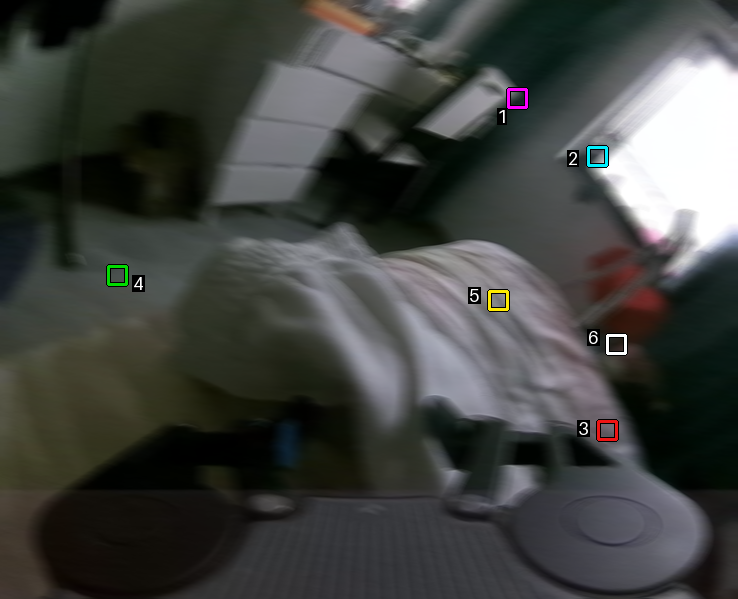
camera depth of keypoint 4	772 mm
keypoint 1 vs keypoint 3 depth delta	797 mm
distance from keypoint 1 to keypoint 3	1577 mm
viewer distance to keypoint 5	509 mm
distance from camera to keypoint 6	1238 mm
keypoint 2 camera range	1357 mm
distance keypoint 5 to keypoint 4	950 mm
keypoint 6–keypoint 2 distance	975 mm
